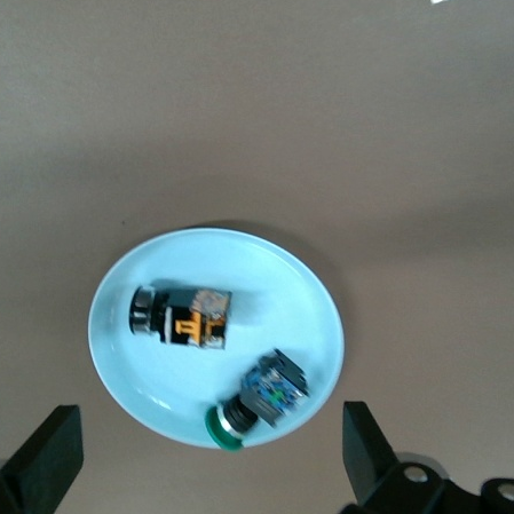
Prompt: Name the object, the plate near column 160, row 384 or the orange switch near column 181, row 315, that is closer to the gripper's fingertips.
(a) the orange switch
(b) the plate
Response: a

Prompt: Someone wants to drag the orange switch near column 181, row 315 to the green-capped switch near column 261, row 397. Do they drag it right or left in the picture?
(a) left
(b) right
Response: b

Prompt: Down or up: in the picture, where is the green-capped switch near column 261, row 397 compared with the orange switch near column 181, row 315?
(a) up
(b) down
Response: b

